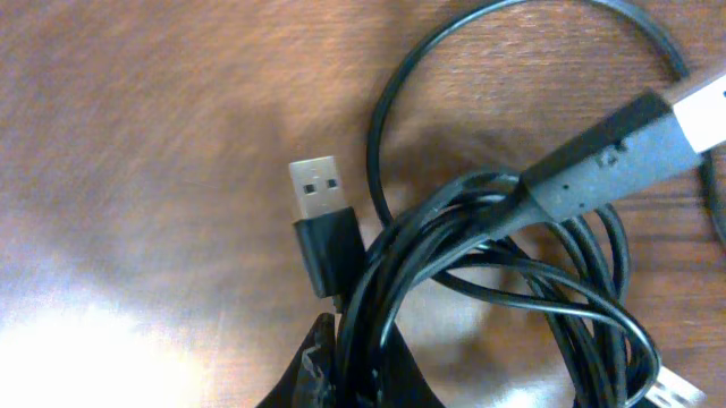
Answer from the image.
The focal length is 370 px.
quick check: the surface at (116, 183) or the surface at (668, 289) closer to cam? surface at (116, 183)
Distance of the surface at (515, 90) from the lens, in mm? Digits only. 105
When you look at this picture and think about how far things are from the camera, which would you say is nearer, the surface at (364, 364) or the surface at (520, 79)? surface at (364, 364)
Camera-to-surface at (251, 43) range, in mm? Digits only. 95
